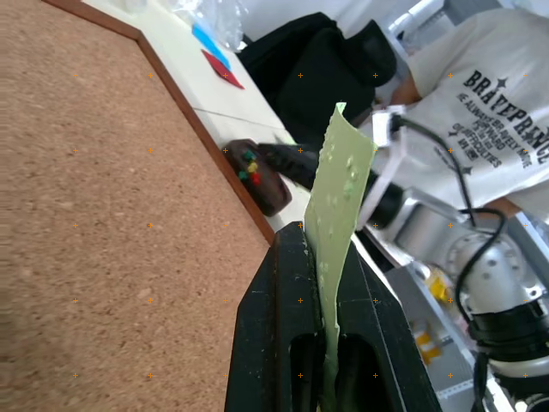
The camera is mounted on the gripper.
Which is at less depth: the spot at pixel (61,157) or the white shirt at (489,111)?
the spot at pixel (61,157)

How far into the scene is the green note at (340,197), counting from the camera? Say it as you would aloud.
seven centimetres

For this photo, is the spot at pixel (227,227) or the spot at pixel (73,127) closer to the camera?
the spot at pixel (73,127)

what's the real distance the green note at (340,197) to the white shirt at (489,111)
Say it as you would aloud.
eighty-eight centimetres

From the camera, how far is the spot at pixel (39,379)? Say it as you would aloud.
ten centimetres

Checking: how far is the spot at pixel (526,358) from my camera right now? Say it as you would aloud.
twenty-eight centimetres

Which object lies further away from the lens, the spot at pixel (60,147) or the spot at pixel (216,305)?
the spot at pixel (216,305)

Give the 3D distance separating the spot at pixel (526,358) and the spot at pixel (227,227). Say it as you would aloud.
twenty-seven centimetres

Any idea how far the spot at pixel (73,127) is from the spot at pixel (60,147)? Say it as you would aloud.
two centimetres

